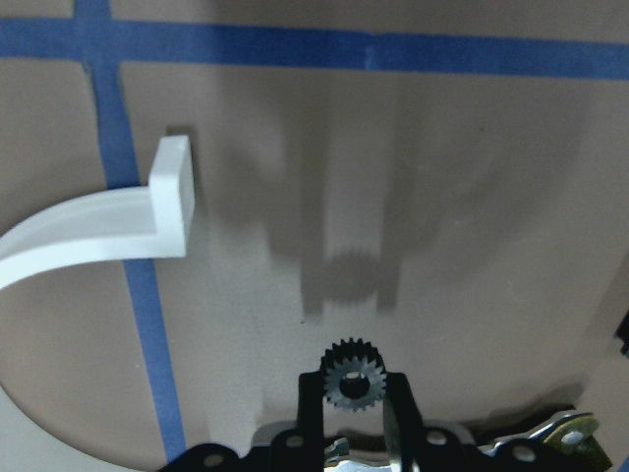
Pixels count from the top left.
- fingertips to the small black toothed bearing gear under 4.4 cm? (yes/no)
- Yes.
